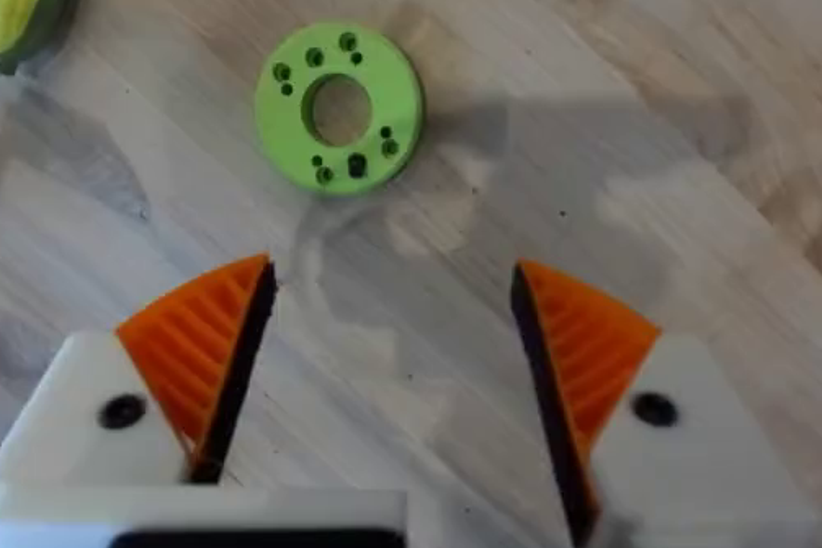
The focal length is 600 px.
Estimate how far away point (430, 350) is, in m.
0.356
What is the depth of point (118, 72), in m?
0.341
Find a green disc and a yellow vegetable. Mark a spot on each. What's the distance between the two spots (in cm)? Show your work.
Green disc: pixel (334, 103), depth ≈ 32.8 cm
Yellow vegetable: pixel (25, 12), depth ≈ 31.2 cm
Difference in the image plane ≈ 16.6 cm
Depth difference = 32.8 - 31.2 = 1.6 cm
Total distance = √(difference in the image plane² + depth difference²) = √(16.6² + 1.6²) = 16.7 cm
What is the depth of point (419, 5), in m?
0.313
